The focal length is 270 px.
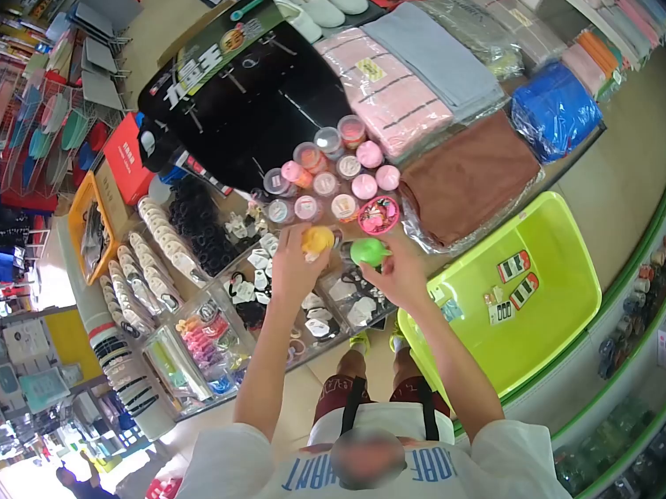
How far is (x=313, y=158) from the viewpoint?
57.2 cm

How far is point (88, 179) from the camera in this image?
72.3 centimetres

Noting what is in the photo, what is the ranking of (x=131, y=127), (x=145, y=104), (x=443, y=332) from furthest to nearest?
(x=131, y=127) → (x=145, y=104) → (x=443, y=332)

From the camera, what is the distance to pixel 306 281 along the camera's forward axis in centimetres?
43.6

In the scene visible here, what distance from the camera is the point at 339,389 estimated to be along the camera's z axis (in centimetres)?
65.2

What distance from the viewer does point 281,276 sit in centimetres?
42.2

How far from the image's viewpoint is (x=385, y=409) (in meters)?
0.537

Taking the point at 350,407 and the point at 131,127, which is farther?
the point at 131,127

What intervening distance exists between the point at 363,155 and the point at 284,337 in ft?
1.231

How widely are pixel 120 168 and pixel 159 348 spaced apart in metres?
0.635

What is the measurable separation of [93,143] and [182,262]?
2.305 metres

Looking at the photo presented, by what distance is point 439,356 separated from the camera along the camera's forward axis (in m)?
0.385

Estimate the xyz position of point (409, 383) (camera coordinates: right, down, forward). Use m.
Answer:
(0.231, 0.402, 0.722)

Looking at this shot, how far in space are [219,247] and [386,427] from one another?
575 mm

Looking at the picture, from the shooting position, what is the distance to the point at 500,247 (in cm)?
104.1

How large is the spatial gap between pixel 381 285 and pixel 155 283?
689mm

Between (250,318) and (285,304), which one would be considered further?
(250,318)

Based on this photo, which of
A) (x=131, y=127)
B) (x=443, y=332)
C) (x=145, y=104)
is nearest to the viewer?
(x=443, y=332)

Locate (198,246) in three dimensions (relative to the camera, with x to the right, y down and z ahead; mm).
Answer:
(-355, -7, 655)

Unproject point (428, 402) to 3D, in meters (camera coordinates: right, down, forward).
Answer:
(0.234, 0.373, 0.557)

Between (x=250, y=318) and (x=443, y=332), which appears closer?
(x=443, y=332)

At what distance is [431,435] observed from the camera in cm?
45.9

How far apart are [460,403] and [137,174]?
1.012 m
